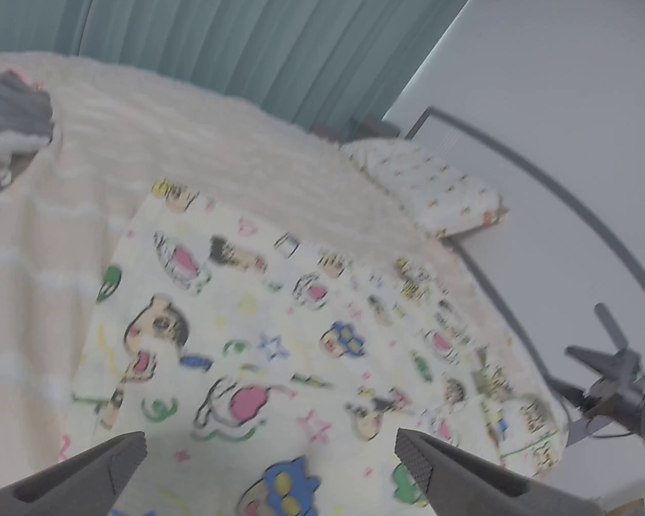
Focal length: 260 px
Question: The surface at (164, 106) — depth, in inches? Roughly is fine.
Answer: Approx. 21 inches

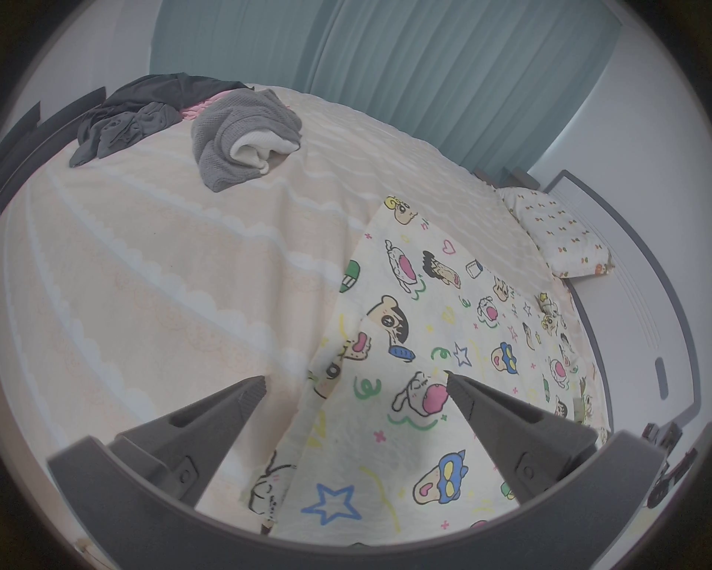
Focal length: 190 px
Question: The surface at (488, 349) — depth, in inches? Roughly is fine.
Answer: Approx. 7 inches

